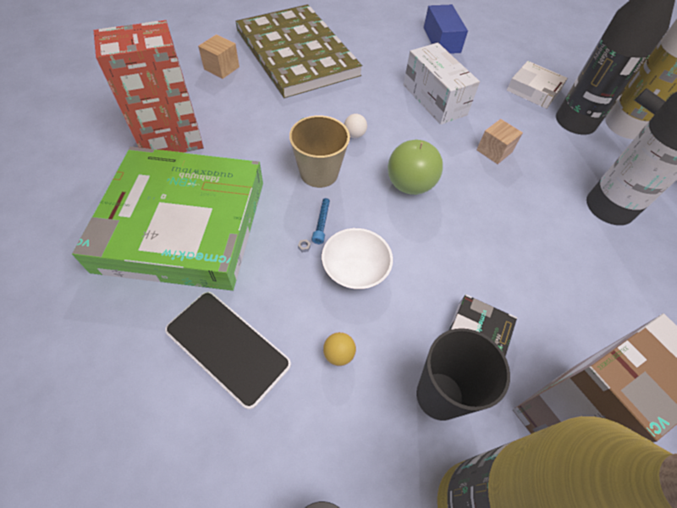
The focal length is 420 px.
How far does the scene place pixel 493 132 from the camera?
2.240 feet

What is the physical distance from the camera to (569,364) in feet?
1.72

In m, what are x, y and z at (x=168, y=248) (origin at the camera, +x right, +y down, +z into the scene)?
(-0.215, -0.007, 0.530)

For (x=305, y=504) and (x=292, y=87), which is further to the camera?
(x=292, y=87)

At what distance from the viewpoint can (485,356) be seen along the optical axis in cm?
43.4

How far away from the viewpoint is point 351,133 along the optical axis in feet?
2.30

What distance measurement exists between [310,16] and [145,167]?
0.52 metres

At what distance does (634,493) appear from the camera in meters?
0.20

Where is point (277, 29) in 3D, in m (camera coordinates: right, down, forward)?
(-0.126, -0.460, 0.855)

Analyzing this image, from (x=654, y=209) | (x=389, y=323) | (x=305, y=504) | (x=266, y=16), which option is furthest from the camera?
(x=266, y=16)

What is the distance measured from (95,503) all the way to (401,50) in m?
0.90

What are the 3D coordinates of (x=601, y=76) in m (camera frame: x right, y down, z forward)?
(0.420, -0.284, 0.669)

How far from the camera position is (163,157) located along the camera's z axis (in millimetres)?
614

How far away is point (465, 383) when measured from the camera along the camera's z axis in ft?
1.58

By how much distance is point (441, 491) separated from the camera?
0.43 meters

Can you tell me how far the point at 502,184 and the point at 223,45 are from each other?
0.56m

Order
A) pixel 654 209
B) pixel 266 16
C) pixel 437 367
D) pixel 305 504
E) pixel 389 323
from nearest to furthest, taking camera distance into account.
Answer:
pixel 305 504 → pixel 437 367 → pixel 389 323 → pixel 654 209 → pixel 266 16

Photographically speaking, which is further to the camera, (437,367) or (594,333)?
(594,333)

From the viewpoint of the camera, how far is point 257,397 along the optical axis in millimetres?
478

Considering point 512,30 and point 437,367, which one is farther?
point 512,30

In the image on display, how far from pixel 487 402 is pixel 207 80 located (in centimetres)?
72.4

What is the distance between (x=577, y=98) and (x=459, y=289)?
0.42 m

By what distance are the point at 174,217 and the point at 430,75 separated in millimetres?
489
